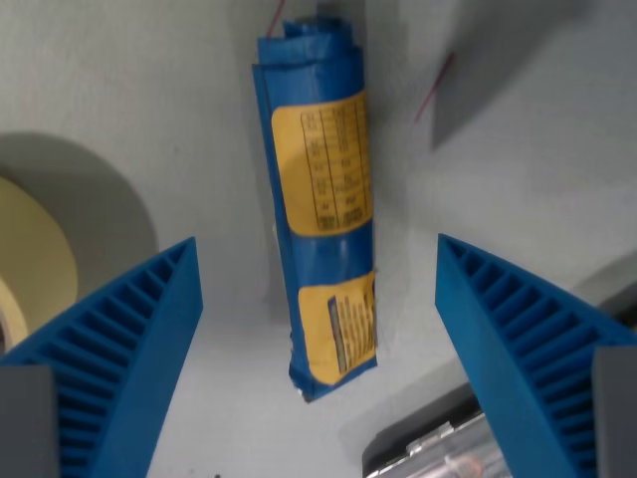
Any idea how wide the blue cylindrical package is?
3.6 cm
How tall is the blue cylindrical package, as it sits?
3.1 cm
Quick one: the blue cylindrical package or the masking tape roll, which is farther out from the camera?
the masking tape roll
